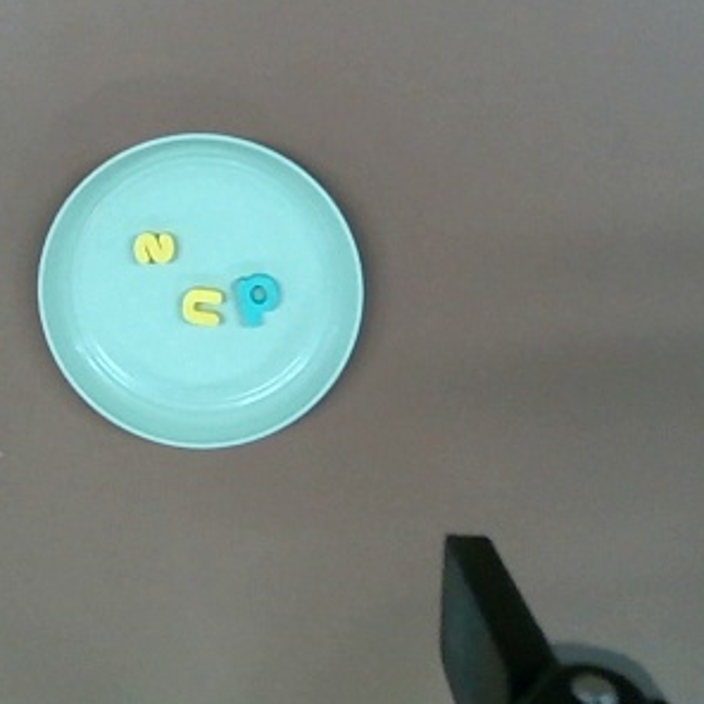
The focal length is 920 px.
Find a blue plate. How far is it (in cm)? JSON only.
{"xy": [200, 269], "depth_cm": 57.9}
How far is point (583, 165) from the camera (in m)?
0.564
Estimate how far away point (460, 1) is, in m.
0.548
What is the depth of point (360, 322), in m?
0.560
